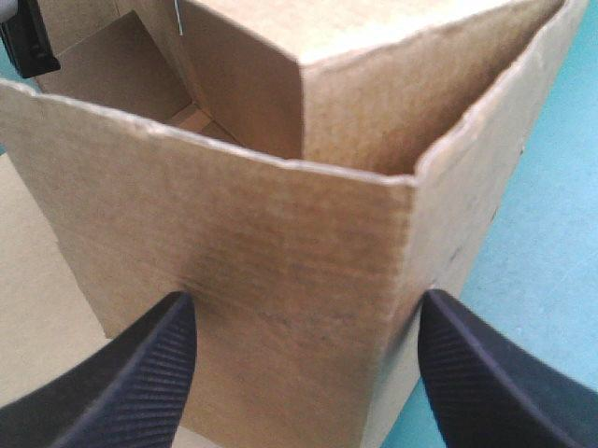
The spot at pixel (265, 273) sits 0.102 metres from the camera.
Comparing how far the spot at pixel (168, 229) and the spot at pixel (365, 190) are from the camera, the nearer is the spot at pixel (365, 190).
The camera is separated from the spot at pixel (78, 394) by 0.074 metres.
